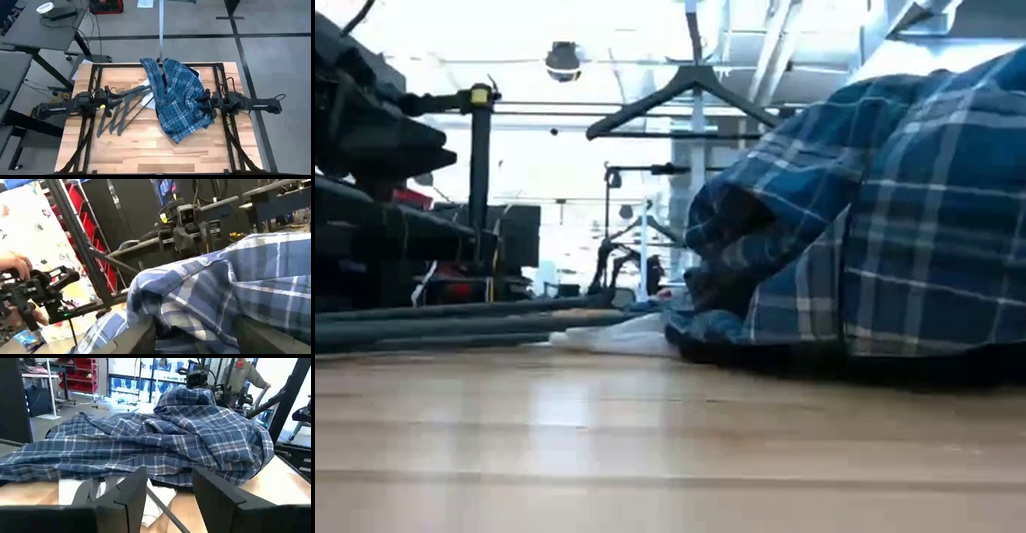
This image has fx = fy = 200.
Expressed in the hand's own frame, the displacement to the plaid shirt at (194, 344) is 2 mm left, 8 mm down and 9 mm back.
